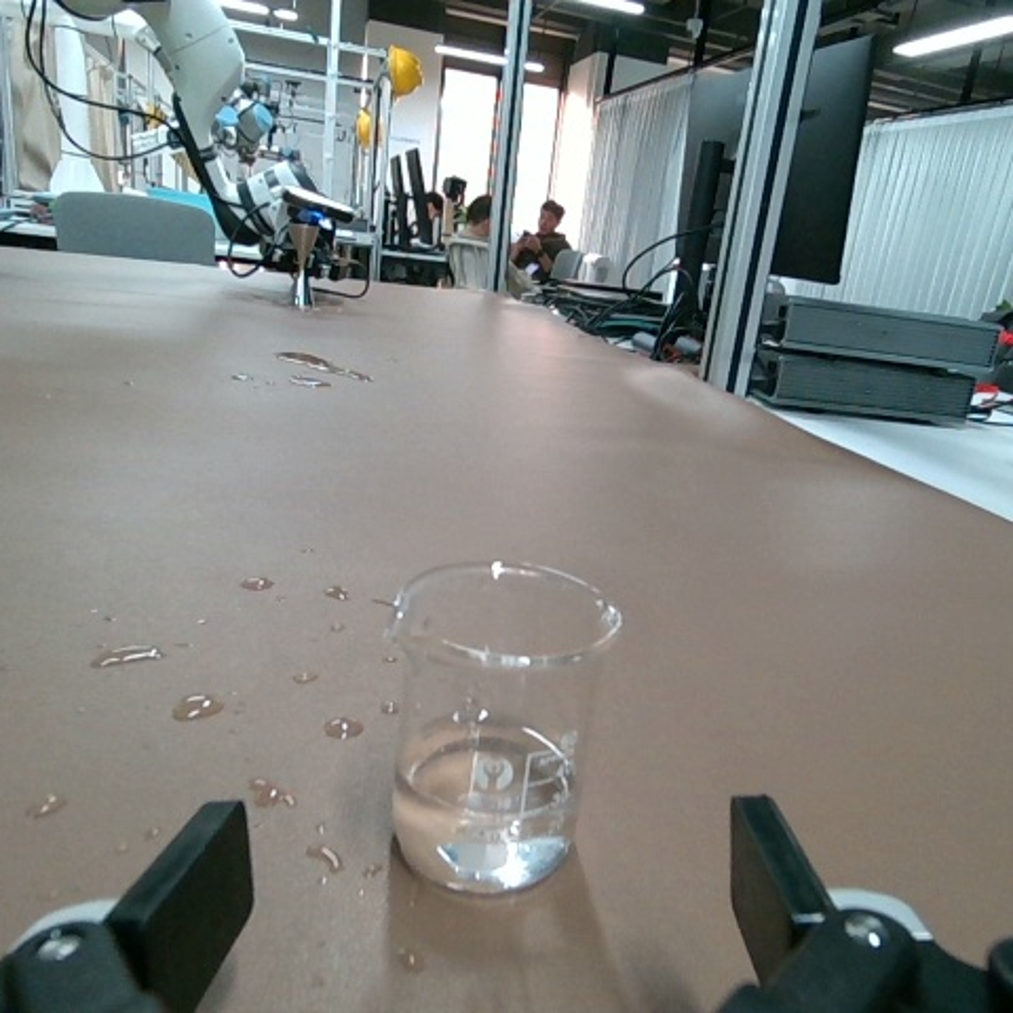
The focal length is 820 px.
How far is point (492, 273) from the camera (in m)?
1.882
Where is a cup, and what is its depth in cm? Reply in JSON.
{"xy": [473, 758], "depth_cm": 17.6}
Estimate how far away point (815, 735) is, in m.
0.267
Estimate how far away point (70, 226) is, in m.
2.413
